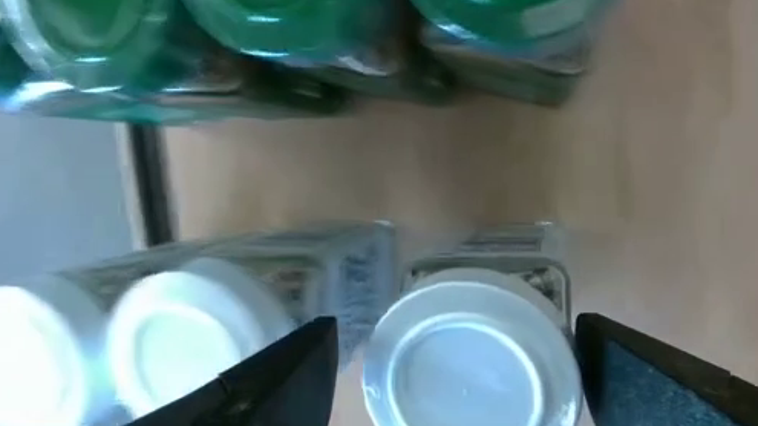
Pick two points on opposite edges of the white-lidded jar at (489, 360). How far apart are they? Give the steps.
Actual size ≈ 4.0 cm
Endpoints: (362, 377), (573, 350)
Size in the image = √((573 - 362)² + (377 - 350)²) = 213 px
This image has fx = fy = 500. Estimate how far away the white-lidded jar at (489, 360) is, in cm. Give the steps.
Depth = focal length × actual size / size in the image = 500 × 4.0 / 213 = 9.4 cm
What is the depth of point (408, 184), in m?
0.200
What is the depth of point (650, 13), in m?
0.208
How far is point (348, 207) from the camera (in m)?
0.209
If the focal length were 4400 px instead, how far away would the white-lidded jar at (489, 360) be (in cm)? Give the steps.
Depth = focal length × actual size / size in the image = 4400 × 4.0 / 213 = 82.6 cm
